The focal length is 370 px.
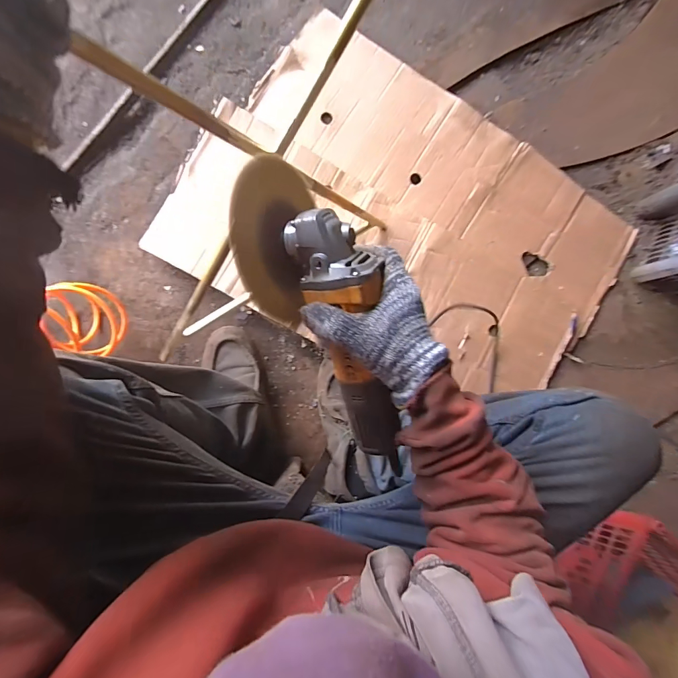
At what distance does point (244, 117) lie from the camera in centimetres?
72.2

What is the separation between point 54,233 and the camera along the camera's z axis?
0.866ft

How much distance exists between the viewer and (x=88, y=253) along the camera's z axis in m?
0.744

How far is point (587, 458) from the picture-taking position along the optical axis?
1.271 ft

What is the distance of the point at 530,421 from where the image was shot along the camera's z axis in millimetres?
434

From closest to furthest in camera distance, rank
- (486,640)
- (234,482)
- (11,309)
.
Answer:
1. (486,640)
2. (11,309)
3. (234,482)

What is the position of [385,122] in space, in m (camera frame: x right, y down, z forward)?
(0.096, -0.446, 0.771)

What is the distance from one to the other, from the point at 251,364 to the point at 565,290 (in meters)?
0.659

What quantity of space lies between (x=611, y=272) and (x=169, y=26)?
107.3 cm

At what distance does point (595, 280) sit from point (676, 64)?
499 millimetres

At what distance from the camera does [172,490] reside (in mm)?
356

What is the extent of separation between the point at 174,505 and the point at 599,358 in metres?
0.827

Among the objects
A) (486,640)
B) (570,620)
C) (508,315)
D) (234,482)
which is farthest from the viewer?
(508,315)

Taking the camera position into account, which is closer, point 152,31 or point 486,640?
point 486,640

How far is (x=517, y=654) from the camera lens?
0.206 meters

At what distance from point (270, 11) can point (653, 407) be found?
116.2 centimetres

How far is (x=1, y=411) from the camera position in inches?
9.12

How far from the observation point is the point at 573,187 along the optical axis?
0.785 meters

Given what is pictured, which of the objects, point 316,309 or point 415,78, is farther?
point 415,78

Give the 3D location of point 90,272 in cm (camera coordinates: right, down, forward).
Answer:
(-49.4, -13.3, 74.4)

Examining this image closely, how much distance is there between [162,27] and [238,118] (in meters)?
0.303

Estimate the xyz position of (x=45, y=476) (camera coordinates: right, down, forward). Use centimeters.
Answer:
(-19.8, 9.3, 25.3)
